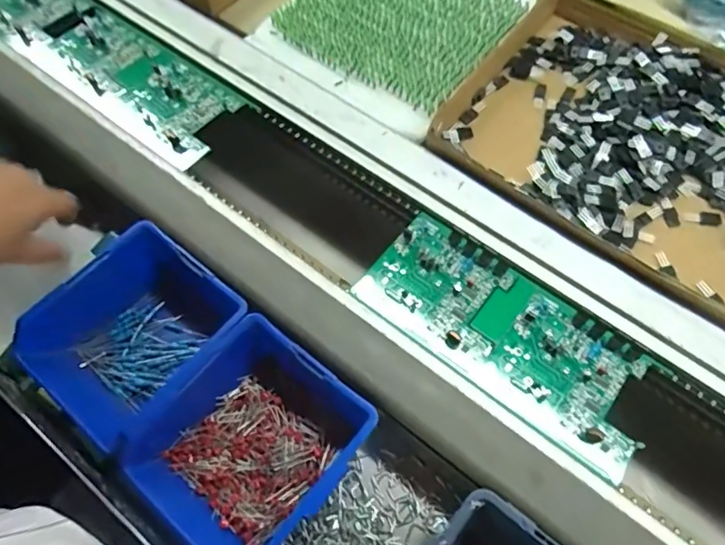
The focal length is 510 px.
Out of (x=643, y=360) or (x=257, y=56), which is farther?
(x=257, y=56)

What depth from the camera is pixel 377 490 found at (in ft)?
1.221

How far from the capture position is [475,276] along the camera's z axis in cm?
39.9

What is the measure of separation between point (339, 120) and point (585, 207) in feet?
0.750

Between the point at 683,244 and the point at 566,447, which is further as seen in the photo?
the point at 683,244

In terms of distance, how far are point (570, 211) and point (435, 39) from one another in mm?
229

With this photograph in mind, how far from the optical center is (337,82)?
1.628 ft

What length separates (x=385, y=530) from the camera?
359 mm

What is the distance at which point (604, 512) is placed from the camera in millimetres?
312

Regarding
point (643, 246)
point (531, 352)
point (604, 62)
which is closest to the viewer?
point (531, 352)

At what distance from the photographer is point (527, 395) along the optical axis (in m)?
0.356

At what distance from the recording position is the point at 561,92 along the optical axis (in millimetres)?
486

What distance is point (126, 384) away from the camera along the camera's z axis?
0.402 m

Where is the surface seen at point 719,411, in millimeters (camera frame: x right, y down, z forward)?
(252, 98, 359)

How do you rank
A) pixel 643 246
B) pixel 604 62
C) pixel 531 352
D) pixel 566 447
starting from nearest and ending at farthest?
pixel 566 447 → pixel 531 352 → pixel 643 246 → pixel 604 62

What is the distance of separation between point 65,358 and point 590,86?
510 mm

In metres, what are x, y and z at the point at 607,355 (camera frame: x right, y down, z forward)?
(0.178, 0.060, 0.369)

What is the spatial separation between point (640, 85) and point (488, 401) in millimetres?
322

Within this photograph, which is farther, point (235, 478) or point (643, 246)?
point (643, 246)

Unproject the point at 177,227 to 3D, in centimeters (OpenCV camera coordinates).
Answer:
(-15.3, -3.7, 42.9)

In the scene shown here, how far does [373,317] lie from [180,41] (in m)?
0.374

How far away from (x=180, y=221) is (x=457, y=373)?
0.830ft

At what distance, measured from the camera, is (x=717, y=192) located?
42.2cm
